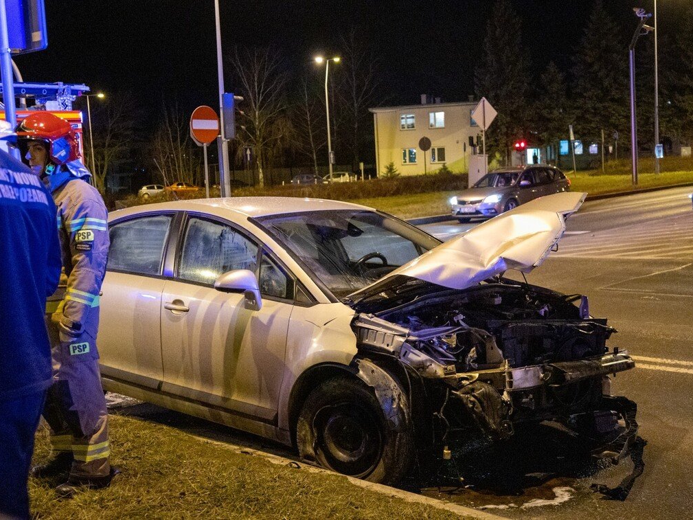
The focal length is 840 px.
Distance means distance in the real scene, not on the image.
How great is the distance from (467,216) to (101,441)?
20549 millimetres

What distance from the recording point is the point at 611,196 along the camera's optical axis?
34.4 meters

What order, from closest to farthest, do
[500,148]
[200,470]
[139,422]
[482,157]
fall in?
[200,470]
[139,422]
[482,157]
[500,148]

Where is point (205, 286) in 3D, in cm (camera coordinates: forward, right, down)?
(536, -90, 17)

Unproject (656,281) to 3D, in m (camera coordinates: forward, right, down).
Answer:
(11.84, 4.36, 0.30)

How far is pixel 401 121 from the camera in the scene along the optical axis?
235ft

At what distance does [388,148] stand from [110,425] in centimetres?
6818

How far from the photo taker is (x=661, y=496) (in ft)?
15.0

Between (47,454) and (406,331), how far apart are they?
224 centimetres

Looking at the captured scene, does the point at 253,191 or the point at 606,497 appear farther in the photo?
the point at 253,191

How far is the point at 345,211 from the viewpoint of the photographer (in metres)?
5.94

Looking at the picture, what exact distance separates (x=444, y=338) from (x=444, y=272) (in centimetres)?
37

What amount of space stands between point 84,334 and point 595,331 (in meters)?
2.98

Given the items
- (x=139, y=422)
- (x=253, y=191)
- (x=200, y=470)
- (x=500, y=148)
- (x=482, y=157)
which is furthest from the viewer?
(x=500, y=148)

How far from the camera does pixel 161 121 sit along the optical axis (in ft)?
215

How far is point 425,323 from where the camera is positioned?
4886mm

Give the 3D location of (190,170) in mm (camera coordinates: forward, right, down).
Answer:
(59433, -11040, -6371)

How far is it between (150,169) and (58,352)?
218 feet

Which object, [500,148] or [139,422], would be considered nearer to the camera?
[139,422]

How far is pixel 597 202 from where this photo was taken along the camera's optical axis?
31120 mm

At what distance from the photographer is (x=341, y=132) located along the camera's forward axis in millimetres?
71186

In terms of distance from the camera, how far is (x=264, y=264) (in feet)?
17.0

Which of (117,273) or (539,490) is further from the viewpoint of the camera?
(117,273)
